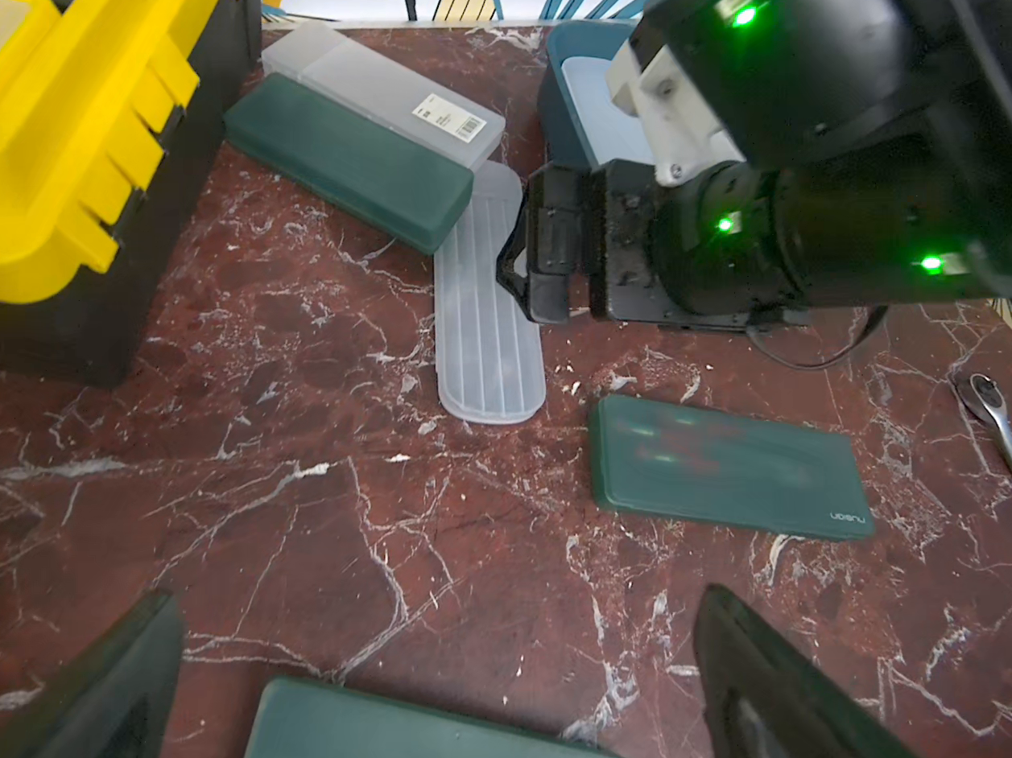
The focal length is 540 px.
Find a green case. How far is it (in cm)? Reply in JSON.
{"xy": [343, 155], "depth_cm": 41.9}
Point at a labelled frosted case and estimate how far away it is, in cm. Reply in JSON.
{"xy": [321, 58], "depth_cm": 47.8}
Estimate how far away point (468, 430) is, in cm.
37.1
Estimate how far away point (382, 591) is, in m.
0.312
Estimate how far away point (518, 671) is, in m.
0.308
